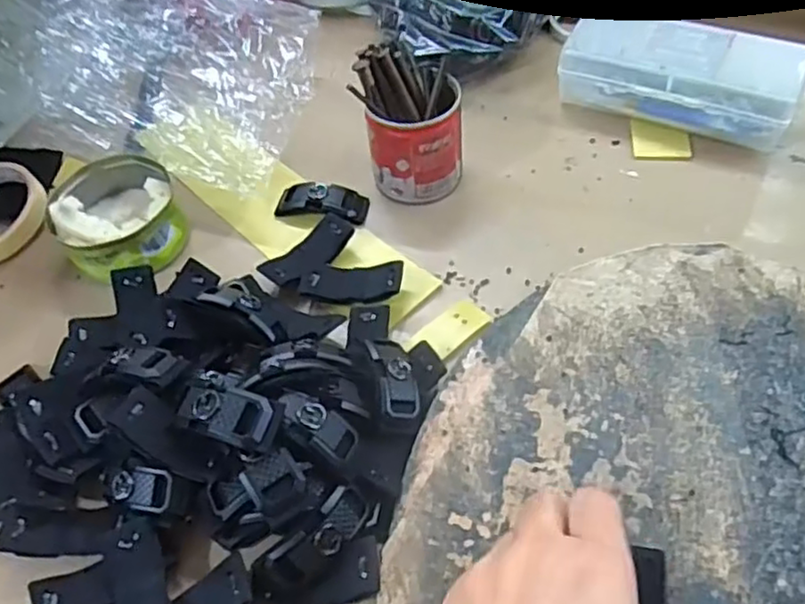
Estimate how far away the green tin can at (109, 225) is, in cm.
47.6
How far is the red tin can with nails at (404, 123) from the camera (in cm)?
48.0
